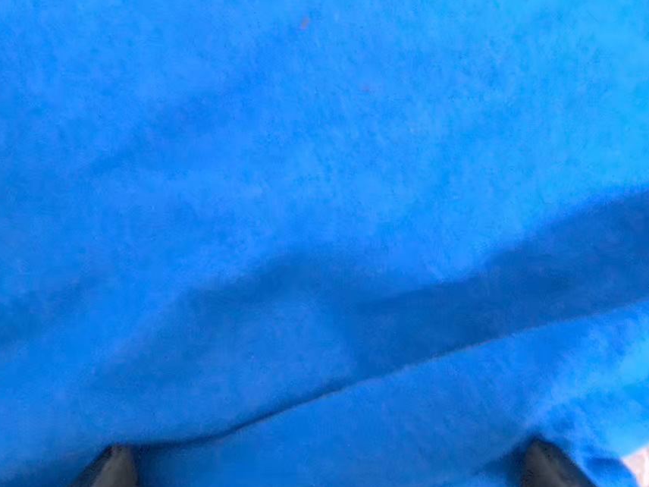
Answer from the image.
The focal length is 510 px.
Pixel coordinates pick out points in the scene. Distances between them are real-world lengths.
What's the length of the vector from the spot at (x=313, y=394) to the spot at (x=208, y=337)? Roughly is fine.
22 millimetres.

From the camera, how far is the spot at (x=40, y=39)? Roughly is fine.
86 millimetres.

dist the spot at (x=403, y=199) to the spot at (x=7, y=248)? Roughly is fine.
73 millimetres.

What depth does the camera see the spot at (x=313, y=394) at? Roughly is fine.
99 millimetres.

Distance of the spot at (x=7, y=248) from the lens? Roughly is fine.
93 millimetres.

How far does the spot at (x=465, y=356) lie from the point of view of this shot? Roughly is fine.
97 millimetres.

